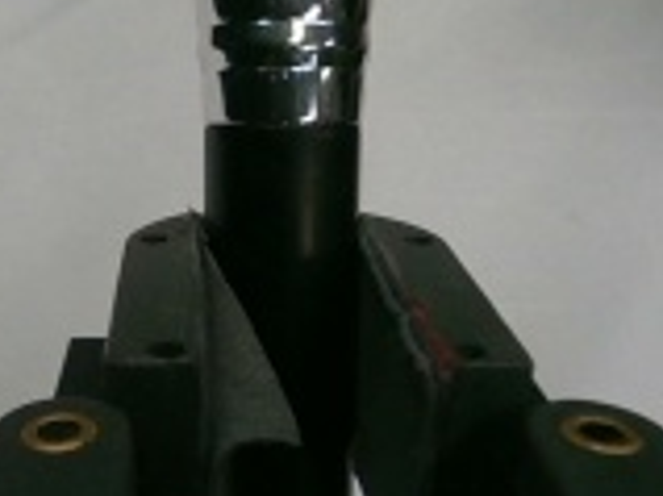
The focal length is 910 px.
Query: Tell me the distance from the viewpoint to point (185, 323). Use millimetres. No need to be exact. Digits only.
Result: 73
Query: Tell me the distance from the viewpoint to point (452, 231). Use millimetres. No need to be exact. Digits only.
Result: 247
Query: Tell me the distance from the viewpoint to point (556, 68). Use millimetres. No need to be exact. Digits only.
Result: 290
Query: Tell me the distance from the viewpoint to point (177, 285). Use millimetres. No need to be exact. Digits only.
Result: 78
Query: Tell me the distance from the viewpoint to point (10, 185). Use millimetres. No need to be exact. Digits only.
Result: 220
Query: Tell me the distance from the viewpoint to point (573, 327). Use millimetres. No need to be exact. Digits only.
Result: 240
